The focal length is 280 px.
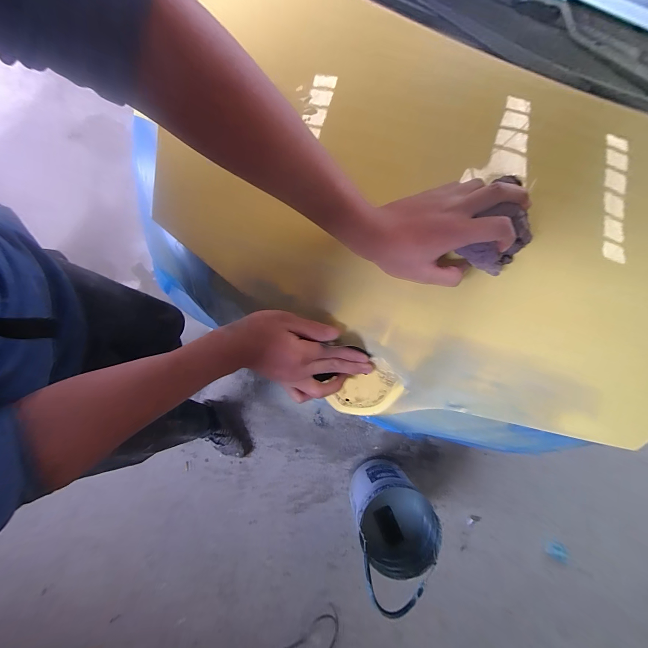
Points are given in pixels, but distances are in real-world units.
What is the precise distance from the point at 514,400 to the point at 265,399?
1113 millimetres

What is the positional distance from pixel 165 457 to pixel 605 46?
5.686 ft

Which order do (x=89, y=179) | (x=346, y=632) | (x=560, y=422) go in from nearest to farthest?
(x=560, y=422)
(x=346, y=632)
(x=89, y=179)

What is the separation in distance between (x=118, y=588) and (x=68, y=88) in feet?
8.185

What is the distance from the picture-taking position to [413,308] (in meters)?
0.349

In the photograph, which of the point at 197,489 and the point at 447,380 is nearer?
the point at 447,380

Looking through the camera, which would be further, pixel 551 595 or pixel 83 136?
pixel 83 136

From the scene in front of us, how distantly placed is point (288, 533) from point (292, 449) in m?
0.336

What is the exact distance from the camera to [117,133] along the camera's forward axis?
159.9 cm

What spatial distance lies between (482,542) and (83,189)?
2.593 m

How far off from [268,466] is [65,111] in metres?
2.225

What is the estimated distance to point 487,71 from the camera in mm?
423

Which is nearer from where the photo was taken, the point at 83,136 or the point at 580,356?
the point at 580,356

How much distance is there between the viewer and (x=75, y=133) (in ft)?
5.334

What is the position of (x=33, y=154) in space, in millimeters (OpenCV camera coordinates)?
(-1675, -978, 1642)

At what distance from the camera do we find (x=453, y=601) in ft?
3.938

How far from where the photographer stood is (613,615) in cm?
126.6

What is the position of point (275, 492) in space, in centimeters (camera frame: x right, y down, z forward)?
(-21.0, 73.7, 124.4)

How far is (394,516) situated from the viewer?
3.316ft

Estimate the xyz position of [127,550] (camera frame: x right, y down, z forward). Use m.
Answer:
(-0.851, 0.981, 1.231)

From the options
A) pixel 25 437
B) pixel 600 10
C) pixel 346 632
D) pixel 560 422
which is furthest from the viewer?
pixel 346 632

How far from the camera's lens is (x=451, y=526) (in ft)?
4.055

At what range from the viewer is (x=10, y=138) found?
1.619m
